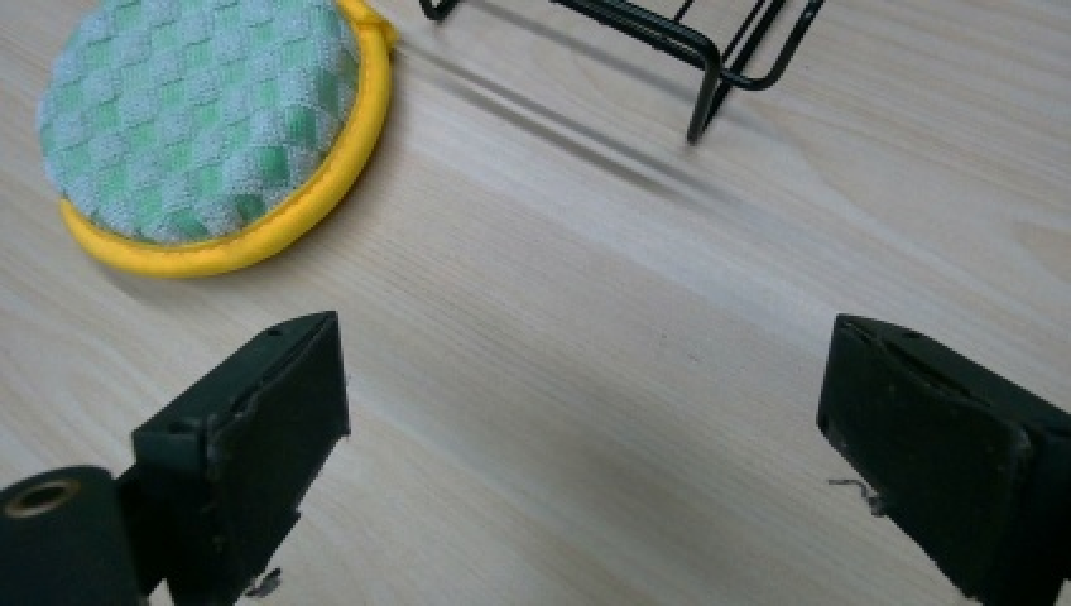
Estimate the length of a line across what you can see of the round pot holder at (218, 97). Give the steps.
True size ≈ 10.5 cm
Edges: (41, 138), (377, 138)
Size in pixels = 377 - 41 = 336 px
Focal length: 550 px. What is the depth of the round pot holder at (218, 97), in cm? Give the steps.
Depth = focal length · true size / size in pixels = 550 · 10.5 / 336 = 17.2 cm
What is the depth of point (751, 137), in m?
0.180
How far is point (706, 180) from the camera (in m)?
0.177
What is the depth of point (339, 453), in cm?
16.4
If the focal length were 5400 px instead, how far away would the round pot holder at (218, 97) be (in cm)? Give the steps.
Depth = focal length · true size / size in pixels = 5400 · 10.5 / 336 = 168.8 cm
